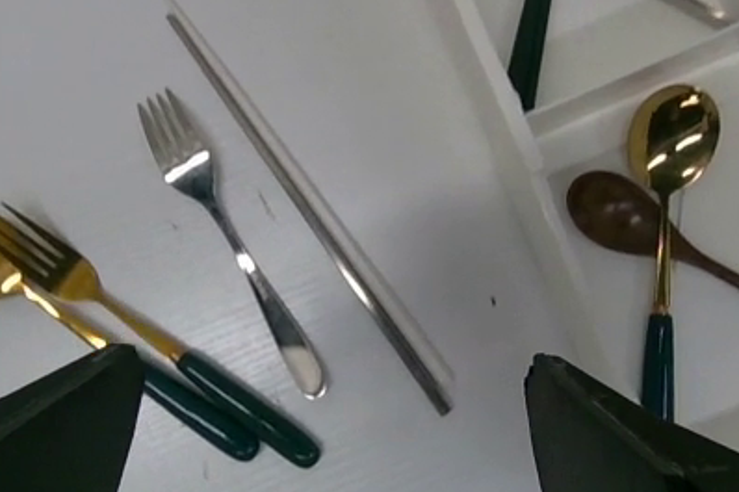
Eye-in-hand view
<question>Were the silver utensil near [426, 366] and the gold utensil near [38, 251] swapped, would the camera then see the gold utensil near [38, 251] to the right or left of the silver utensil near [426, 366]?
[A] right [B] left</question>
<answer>A</answer>
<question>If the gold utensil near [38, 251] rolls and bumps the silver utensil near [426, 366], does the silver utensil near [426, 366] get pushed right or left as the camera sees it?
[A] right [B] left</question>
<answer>A</answer>
